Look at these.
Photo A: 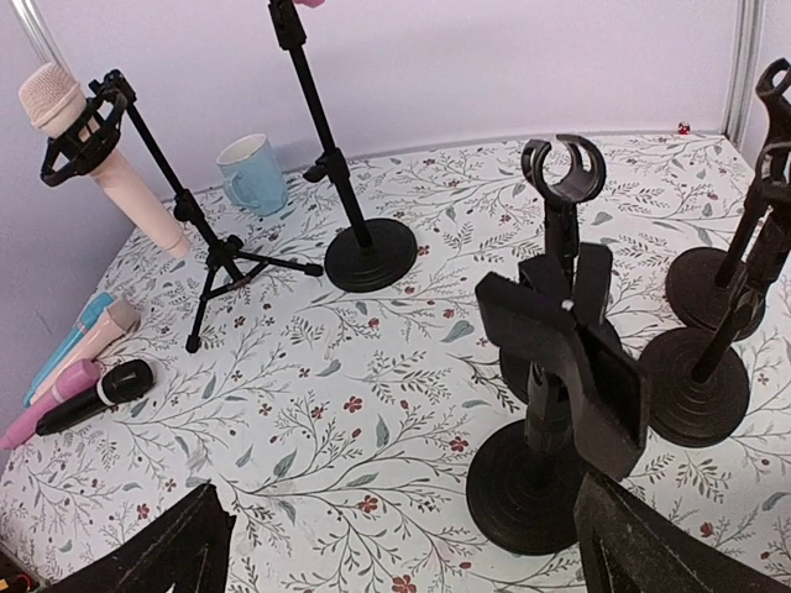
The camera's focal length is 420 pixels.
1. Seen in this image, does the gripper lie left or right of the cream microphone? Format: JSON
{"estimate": "right"}
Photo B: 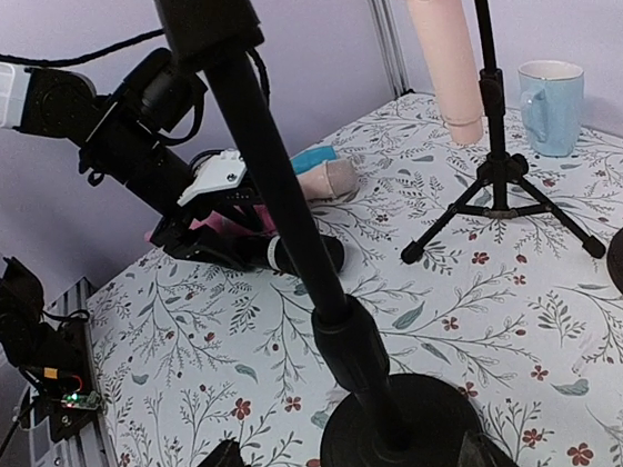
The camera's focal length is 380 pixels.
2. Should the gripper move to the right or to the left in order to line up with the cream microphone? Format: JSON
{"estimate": "right"}
